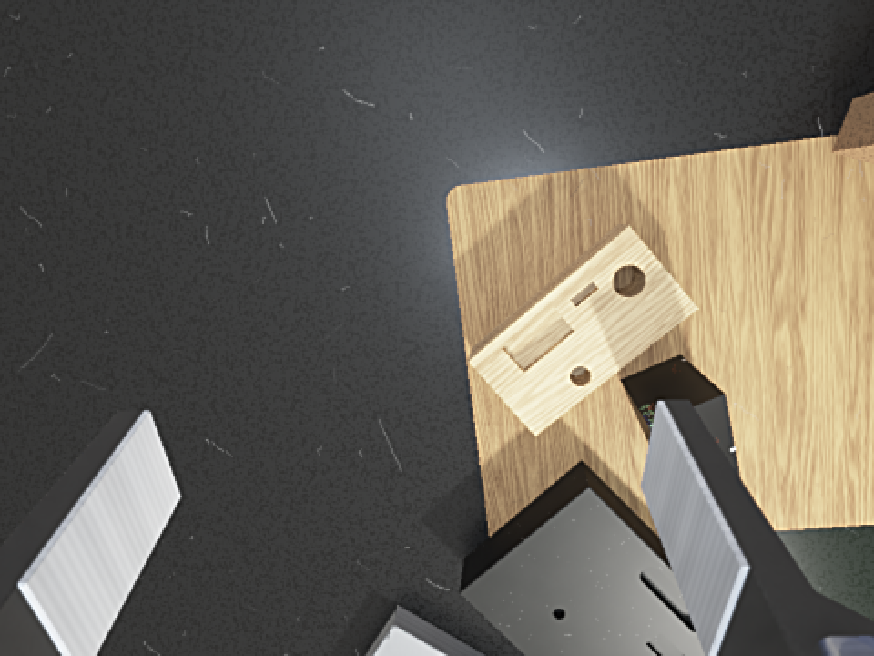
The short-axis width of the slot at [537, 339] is 0.8 inches.
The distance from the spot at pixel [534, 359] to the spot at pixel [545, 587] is 6.2 inches.
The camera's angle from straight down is 14 degrees.
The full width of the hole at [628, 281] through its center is 0.8 inches.
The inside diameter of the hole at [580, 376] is 0.5 inches.
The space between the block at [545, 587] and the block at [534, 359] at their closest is 1.9 inches.
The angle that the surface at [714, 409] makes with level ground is 32 degrees.
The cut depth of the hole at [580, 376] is 0.9 inches.
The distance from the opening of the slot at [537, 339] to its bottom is 0.3 inches.
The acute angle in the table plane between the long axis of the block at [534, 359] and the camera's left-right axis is 42 degrees.
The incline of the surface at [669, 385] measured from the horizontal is 90 degrees.
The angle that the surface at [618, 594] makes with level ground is 0 degrees.
